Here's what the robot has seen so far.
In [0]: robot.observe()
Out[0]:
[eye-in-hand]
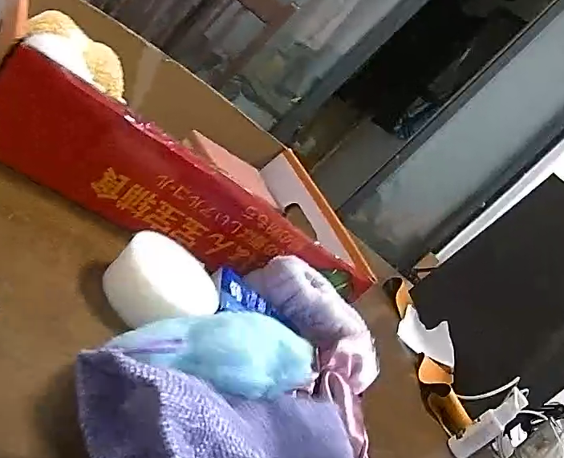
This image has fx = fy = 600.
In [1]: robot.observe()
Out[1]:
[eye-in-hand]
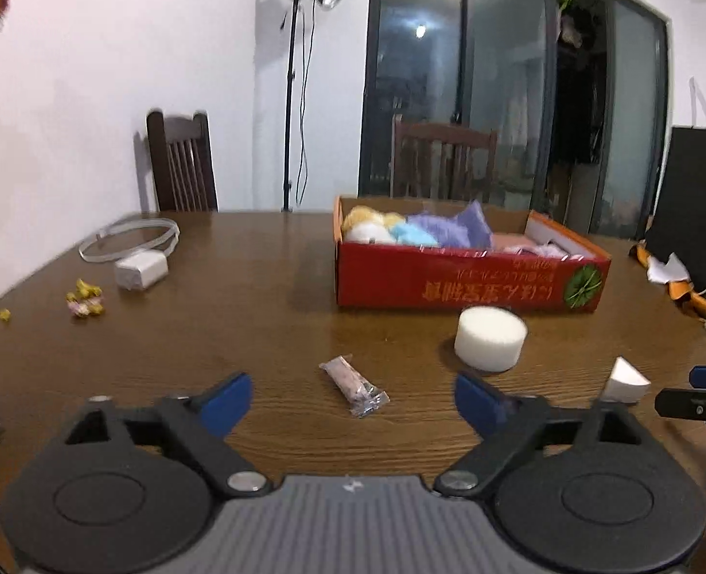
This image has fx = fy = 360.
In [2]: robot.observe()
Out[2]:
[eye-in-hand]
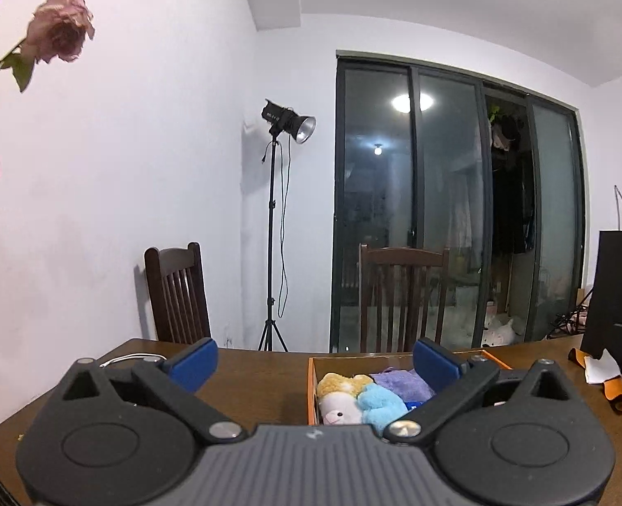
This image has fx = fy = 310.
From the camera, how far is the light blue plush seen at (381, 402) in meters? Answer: 0.369 m
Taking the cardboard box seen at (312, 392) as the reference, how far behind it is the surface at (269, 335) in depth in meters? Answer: 1.466 m
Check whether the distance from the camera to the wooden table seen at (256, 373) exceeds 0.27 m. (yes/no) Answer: yes
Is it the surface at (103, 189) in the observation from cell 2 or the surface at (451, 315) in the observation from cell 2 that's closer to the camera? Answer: the surface at (103, 189) in the observation from cell 2
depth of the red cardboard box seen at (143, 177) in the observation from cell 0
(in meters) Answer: 0.359 m
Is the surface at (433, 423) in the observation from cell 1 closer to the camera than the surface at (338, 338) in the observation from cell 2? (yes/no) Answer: yes
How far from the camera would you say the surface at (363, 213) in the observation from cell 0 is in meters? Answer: 2.905 m
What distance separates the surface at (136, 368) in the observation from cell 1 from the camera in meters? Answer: 0.252 m
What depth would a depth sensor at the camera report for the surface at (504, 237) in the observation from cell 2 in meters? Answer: 2.753 m
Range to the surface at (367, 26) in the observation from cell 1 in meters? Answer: 1.633 m
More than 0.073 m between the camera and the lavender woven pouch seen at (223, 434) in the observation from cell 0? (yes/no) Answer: yes
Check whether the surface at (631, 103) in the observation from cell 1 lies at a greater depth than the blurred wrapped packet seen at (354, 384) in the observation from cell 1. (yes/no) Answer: yes
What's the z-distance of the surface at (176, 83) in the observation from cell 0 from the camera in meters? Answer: 0.566 m
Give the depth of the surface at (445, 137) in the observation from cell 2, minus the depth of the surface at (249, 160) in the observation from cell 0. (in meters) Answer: 1.386 m
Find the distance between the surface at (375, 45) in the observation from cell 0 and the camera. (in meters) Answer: 2.350 m
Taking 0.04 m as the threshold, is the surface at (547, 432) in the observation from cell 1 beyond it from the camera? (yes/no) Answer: yes
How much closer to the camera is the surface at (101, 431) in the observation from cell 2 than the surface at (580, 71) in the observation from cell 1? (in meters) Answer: 2.220 m
